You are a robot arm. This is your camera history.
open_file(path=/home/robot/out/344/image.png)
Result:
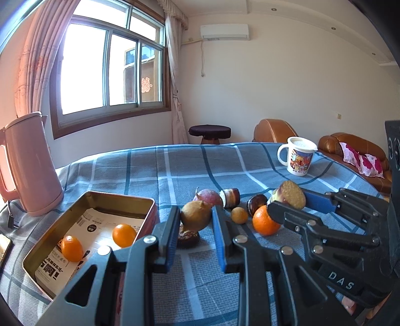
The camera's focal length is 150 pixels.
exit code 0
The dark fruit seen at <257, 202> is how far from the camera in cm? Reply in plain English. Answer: The depth is 24.3 cm.
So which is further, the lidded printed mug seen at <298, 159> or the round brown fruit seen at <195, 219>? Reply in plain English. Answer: I'd go with the lidded printed mug.
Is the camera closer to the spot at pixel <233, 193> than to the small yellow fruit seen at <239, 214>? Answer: no
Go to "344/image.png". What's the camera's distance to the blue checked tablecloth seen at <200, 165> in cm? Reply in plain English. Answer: It's about 40.7 cm away.
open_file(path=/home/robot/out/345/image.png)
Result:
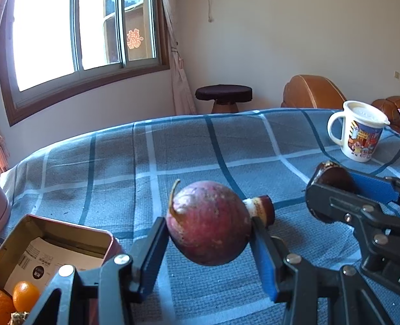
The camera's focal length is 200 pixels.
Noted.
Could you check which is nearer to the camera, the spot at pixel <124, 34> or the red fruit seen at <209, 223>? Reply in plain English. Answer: The red fruit seen at <209, 223> is nearer.
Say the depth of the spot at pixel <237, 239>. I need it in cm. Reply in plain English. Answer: Depth: 9.4 cm.
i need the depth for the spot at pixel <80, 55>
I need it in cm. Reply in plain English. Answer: 104.0 cm from the camera.
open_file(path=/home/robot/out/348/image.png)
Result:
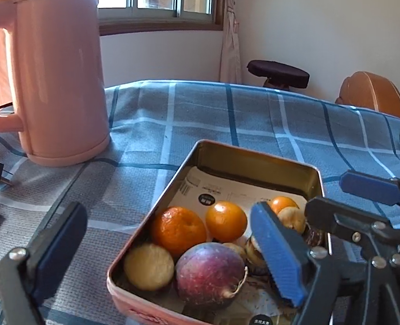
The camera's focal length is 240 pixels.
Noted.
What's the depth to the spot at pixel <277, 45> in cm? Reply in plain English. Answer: Maybe 222.8 cm.
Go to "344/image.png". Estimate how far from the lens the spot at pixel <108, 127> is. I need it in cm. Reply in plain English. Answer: It's roughly 120.0 cm from the lens.
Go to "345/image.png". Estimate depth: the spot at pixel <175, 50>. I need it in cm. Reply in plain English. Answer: Depth: 203.4 cm.
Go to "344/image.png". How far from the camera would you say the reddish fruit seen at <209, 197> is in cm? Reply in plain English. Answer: It's roughly 23.2 cm from the lens.
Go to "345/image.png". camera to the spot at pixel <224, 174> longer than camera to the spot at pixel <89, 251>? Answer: yes
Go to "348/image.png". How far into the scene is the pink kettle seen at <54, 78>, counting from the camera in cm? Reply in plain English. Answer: Roughly 22.5 cm.
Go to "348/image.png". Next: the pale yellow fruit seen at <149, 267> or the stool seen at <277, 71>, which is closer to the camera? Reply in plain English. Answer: I'd say the pale yellow fruit.
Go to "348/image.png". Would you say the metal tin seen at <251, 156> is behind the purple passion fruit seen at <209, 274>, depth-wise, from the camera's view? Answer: yes
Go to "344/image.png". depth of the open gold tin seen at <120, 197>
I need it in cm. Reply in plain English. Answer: Looks like 22.9 cm.
